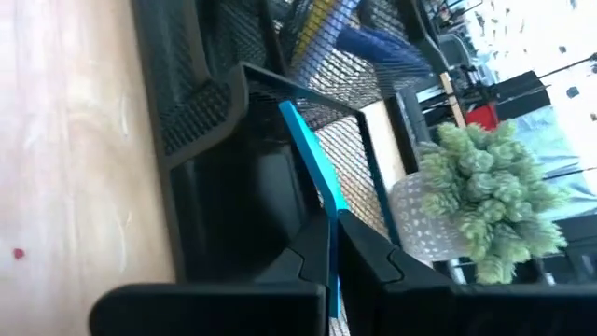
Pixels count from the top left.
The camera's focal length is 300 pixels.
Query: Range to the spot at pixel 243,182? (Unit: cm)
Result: 13.8 centimeters or so.
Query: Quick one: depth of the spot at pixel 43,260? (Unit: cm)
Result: About 8.3 centimeters.
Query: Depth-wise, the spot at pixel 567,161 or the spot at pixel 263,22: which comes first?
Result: It's the spot at pixel 263,22.
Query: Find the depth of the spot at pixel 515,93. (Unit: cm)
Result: Approximately 361.9 centimeters.
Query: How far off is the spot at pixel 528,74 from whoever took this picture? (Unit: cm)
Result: The depth is 347.8 centimeters.
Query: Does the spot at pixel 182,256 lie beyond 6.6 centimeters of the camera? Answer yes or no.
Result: Yes.
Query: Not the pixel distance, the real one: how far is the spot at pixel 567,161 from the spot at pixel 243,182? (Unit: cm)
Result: About 416.6 centimeters, straight-line.
